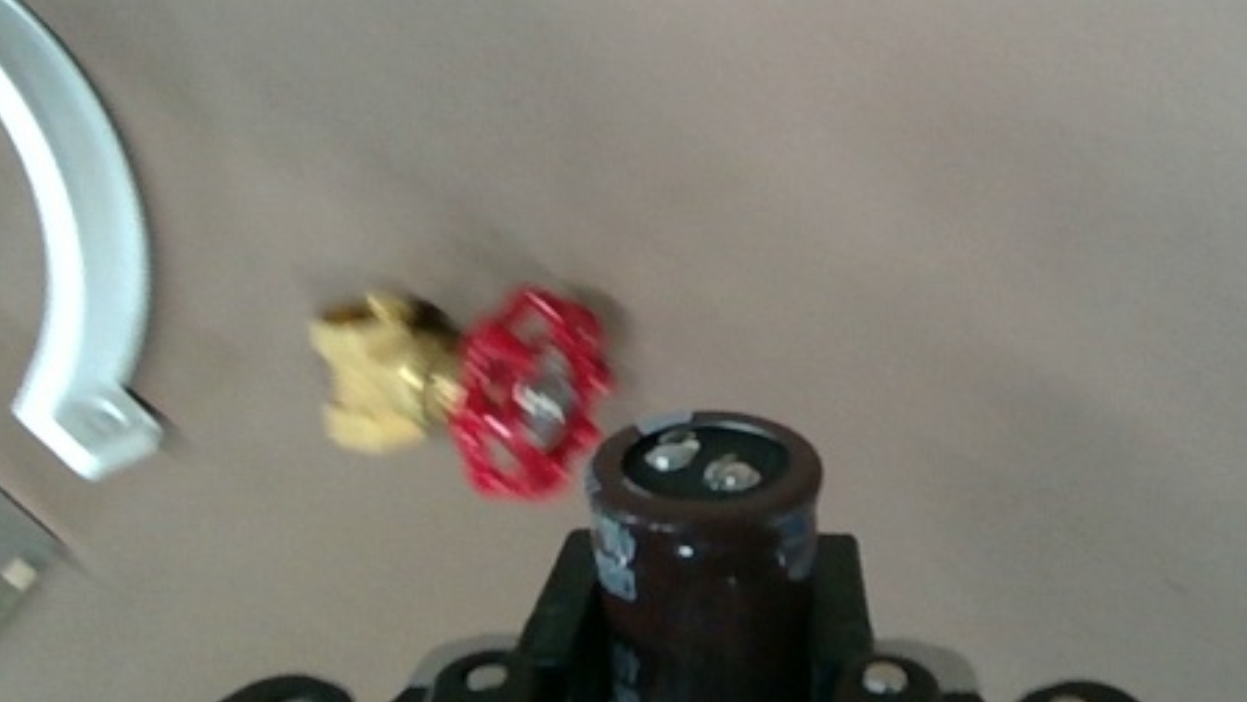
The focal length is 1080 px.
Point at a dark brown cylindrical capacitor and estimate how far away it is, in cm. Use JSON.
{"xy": [702, 497], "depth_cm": 13.1}
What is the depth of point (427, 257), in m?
0.285
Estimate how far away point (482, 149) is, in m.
0.274
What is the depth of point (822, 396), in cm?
28.1
